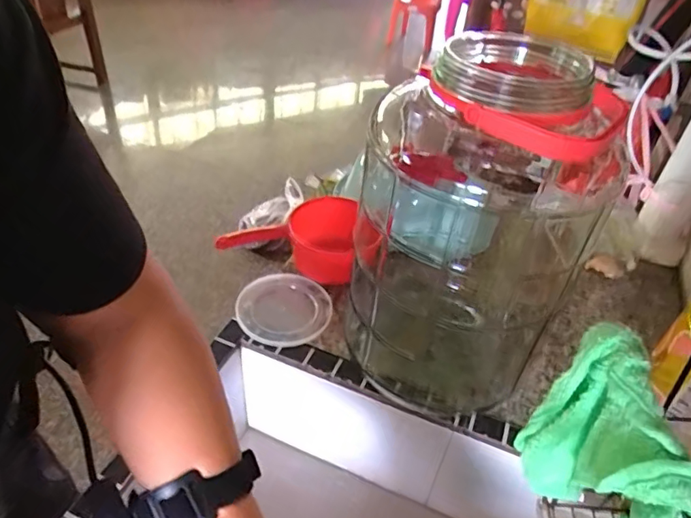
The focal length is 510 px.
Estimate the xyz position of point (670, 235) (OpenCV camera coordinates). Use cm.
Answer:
(56.5, -4.0, 89.2)

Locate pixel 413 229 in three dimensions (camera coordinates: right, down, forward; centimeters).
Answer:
(10.6, -4.5, 79.3)

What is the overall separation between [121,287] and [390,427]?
440mm

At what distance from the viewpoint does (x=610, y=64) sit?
105.9 centimetres

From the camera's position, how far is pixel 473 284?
82.0cm

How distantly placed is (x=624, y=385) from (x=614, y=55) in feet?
3.00

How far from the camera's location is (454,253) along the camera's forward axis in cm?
77.2

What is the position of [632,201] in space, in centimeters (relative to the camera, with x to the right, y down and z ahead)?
(52.1, -10.4, 93.1)

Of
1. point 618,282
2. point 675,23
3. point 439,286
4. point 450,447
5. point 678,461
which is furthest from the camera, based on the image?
point 675,23

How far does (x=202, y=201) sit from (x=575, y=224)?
2.01 meters

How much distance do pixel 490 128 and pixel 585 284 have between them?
0.55m

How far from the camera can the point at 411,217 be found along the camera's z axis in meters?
0.79

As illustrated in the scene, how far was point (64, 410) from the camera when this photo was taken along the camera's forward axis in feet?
1.98

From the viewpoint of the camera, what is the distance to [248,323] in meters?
0.71

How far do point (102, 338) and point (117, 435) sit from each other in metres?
0.07

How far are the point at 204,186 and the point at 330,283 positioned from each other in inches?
69.42

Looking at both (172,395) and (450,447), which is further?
(450,447)

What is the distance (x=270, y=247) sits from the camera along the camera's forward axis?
1.98 m

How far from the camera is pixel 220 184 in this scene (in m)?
2.40

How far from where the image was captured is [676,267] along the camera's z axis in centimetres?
90.4

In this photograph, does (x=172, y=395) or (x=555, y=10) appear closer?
(x=172, y=395)

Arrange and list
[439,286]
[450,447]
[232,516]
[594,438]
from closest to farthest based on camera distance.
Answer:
[232,516]
[594,438]
[450,447]
[439,286]

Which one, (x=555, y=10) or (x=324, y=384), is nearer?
(x=324, y=384)
